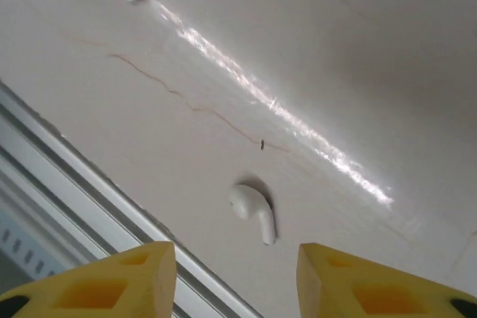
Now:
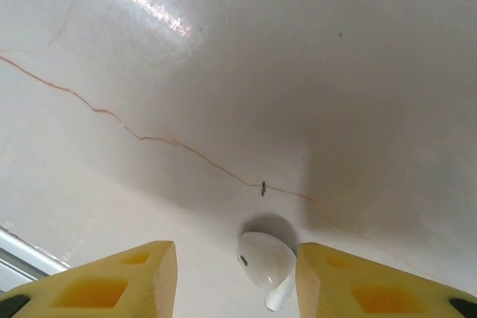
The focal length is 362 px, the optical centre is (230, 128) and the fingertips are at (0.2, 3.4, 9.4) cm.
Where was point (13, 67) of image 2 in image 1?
[130, 66]
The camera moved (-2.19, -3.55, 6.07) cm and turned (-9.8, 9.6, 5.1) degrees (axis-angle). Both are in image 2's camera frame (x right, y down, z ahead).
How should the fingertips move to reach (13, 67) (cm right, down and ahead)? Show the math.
In image 1: (130, 66)
Lens distortion: small
With the camera's turn undone = (130, 66) rotated by (9.8, -9.6, -5.1) degrees = (46, 6)
Parallax in y = 6 − 67 = -61 px
Pixels from centre = 6 − 128 = -122 px
Depth = (focal length × move down − pixels from centre × move ahead) / parallax = (362 × (-3.55) − (-122) × 6.07) / (-61) = (-1285.1 − (-740.54)) / (-61) = -544.56 / (-61) = 8.9 cm
Right of the camera = (x − centre x) × depth / focal length = (13 − 230) × 8.9 / 362 = -5.3 cm
Down from the camera = (y − centre y) × depth / focal length = (67 − 128) × 8.9 / 362 = -1.5 cm
Offset = (right, down, depth) − fingertips = (-5.3, -1.5, 8.9) − (0.2, 3.4, 9.4) = (-5.5, -4.9, -0.5) cm
Would the fingertips close on that exact spot? no
